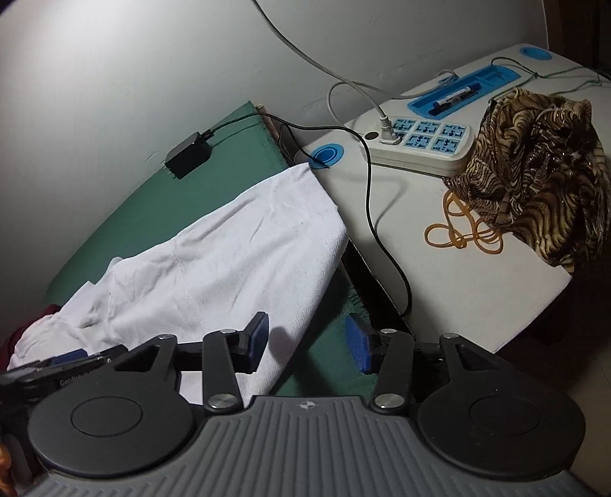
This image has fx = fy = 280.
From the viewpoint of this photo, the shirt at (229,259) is 22.9 centimetres away.
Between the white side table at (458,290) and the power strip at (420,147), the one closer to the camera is the white side table.
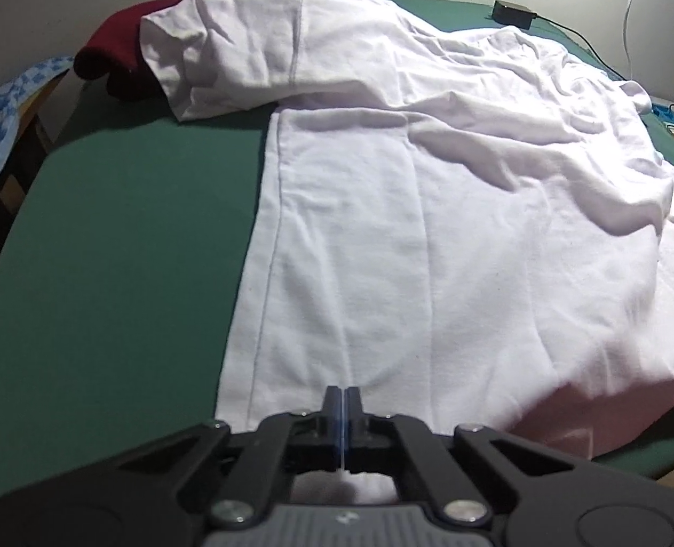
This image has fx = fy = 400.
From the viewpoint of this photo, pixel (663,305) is 19.1 centimetres away.
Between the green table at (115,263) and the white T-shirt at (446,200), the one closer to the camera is the green table.
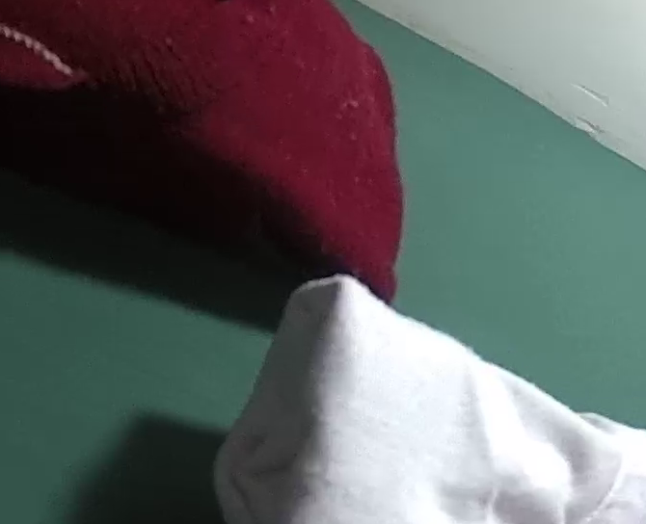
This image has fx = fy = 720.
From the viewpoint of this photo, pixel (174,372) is 18.3 centimetres away.
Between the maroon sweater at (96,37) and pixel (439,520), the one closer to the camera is pixel (439,520).
